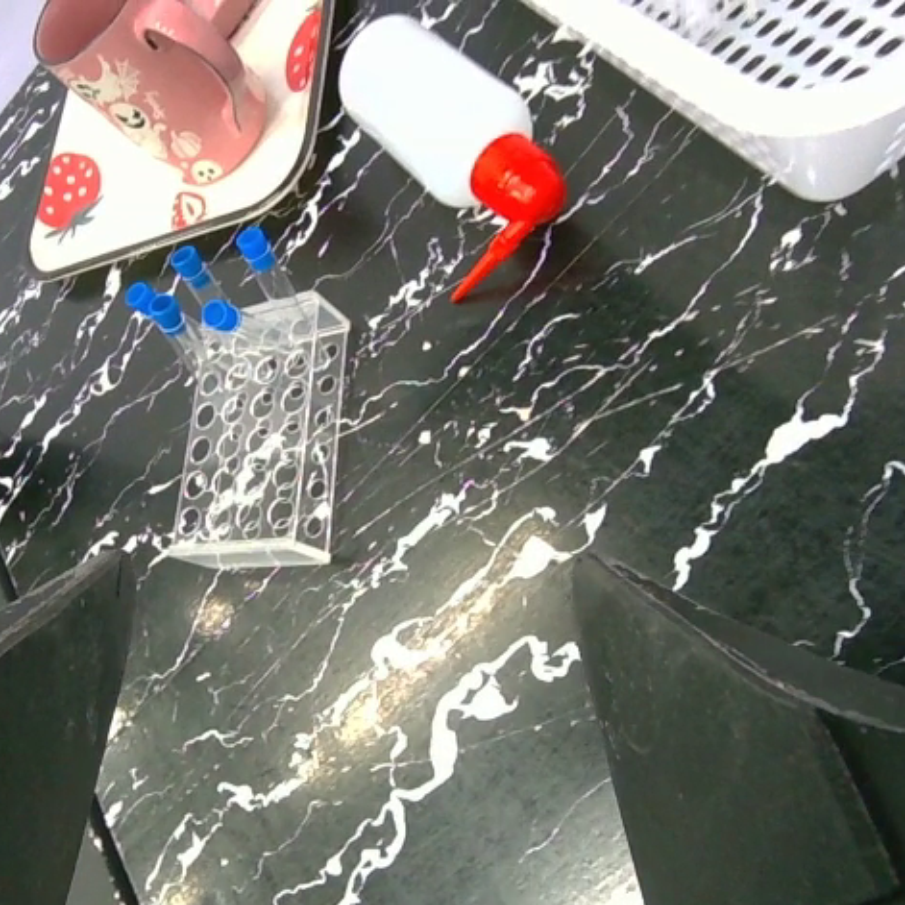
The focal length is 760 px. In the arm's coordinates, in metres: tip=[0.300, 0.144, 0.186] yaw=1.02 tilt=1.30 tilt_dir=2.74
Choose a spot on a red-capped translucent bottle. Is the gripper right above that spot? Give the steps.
Red-capped translucent bottle: at (442, 116)
Where the gripper would land: (575, 668)
Error right in the image ≈ -0.018 m
Error up in the image ≈ 0.243 m
Image right, in the arm's axes = (cos(yaw), sin(yaw)) = (cos(1.02), sin(1.02)) = (0.523, 0.852)
Image up, in the arm's axes = (-sin(yaw), cos(yaw)) = (-0.852, 0.523)
Move = error right * image right + error up * image up = -0.018 * (0.523, 0.852) + 0.243 * (-0.852, 0.523) = (-0.216, 0.112) m
New position = tip + move = (0.300, 0.144) + (-0.216, 0.112) = (0.084, 0.256) m
Distance to move = sqrt((-0.216)^2 + 0.112^2) = 0.243 m
Lined up (within 0.02 m)? 0.243 >= 0.02, so no
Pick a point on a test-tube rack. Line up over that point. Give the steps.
Test-tube rack: at (256, 508)
Where the gripper would land: (575, 668)
Error right in the image ≈ -0.156 m
Error up in the image ≈ 0.093 m
Image right, in the arm's axes = (cos(yaw), sin(yaw)) = (cos(1.02), sin(1.02)) = (0.523, 0.852)
Image up, in the arm's axes = (-sin(yaw), cos(yaw)) = (-0.852, 0.523)
Move = error right * image right + error up * image up = -0.156 * (0.523, 0.852) + 0.093 * (-0.852, 0.523) = (-0.161, -0.084) m
New position = tip + move = (0.300, 0.144) + (-0.161, -0.084) = (0.139, 0.060) m
Distance to move = sqrt((-0.161)^2 + (-0.084)^2) = 0.182 m
Lined up before the move (within 0.02 m)? 0.182 >= 0.02, so no
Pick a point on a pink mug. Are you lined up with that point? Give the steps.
Pink mug: at (156, 66)
Where the gripper would land: (575, 668)
Error right in the image ≈ -0.167 m
Error up in the image ≈ 0.325 m
Image right, in the arm's axes = (cos(yaw), sin(yaw)) = (cos(1.02), sin(1.02)) = (0.523, 0.852)
Image up, in the arm's axes = (-sin(yaw), cos(yaw)) = (-0.852, 0.523)
Move = error right * image right + error up * image up = -0.167 * (0.523, 0.852) + 0.325 * (-0.852, 0.523) = (-0.364, 0.028) m
New position = tip + move = (0.300, 0.144) + (-0.364, 0.028) = (-0.064, 0.172) m
Distance to move = sqrt((-0.364)^2 + 0.028^2) = 0.365 m
Lined up (within 0.02 m)? 0.365 >= 0.02, so no
